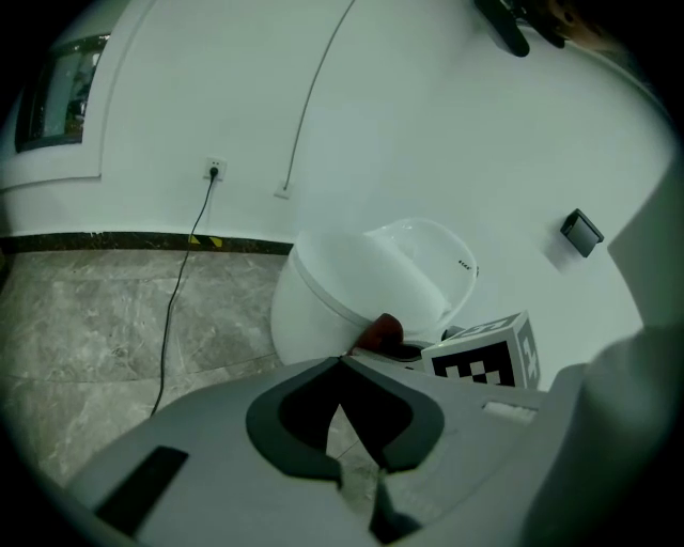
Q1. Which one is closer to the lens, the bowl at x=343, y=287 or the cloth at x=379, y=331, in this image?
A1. The closer one is the cloth.

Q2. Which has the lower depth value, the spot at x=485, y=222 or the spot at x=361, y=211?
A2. The spot at x=485, y=222, it seems.

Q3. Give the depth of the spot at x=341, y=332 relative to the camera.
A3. That's 250 millimeters.

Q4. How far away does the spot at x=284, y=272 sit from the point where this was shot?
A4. The depth is 313 millimeters.

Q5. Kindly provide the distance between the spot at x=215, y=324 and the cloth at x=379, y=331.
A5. It comes to 573 millimeters.

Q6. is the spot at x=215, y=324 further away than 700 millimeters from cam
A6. no

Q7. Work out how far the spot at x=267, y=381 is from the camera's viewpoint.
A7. It's 67 millimeters away.

